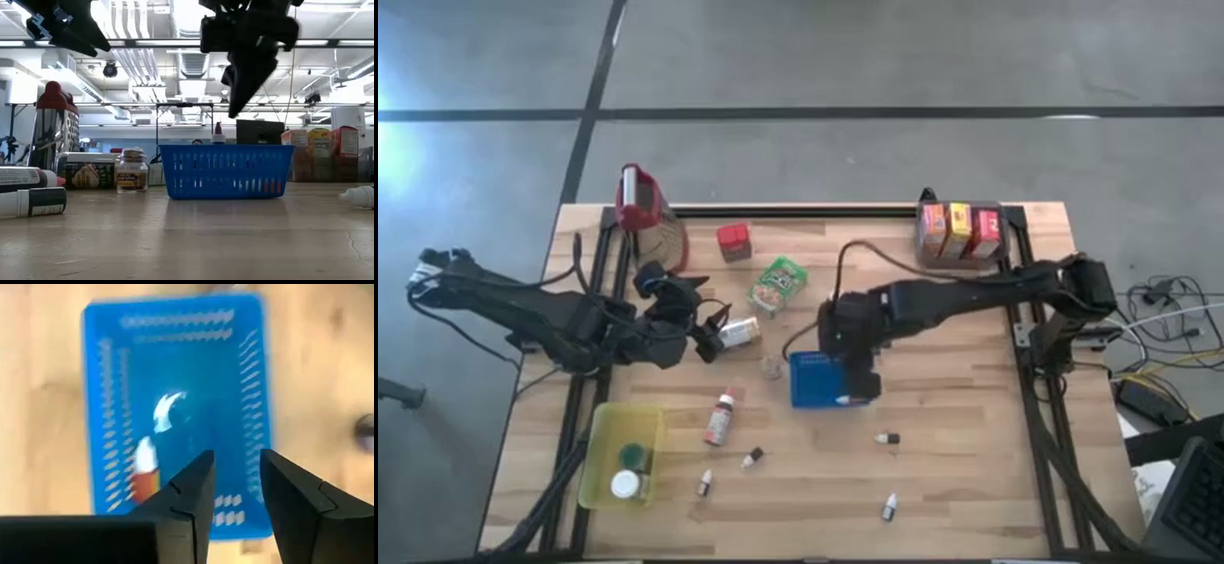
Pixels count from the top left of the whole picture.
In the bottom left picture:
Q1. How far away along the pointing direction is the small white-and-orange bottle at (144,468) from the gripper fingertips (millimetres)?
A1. 77 millimetres or so.

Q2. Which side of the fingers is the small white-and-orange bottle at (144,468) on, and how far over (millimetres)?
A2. I'd say 67 millimetres to the left.

